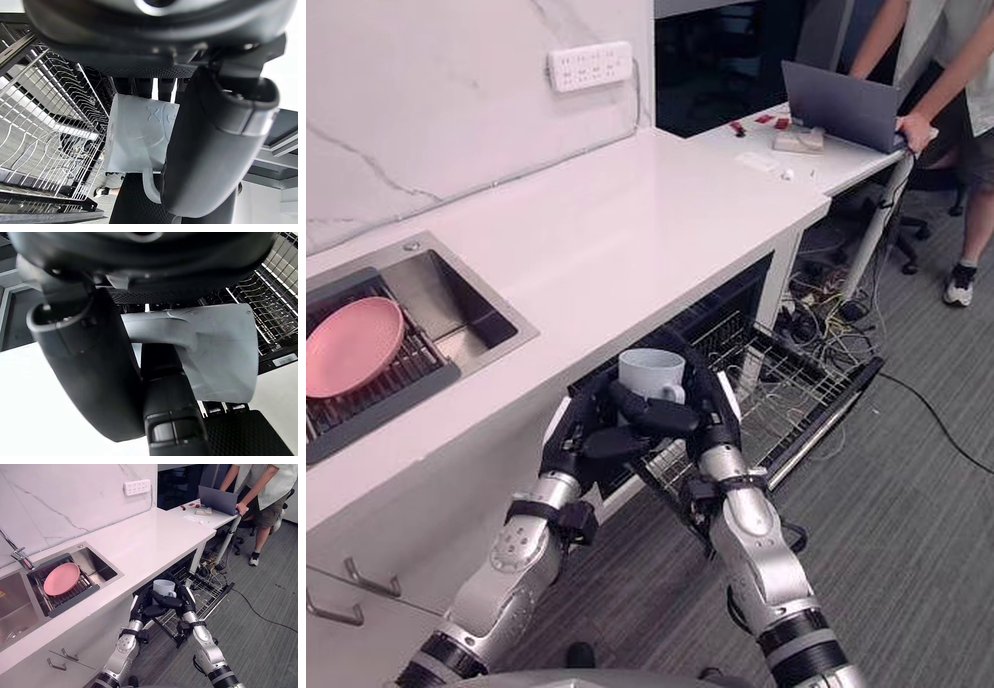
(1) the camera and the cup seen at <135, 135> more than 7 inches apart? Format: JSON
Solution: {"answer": false}
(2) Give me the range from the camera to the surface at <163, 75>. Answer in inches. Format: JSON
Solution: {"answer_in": 3.1}
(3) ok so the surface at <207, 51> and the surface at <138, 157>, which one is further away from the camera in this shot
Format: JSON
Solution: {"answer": "surface at <138, 157>"}
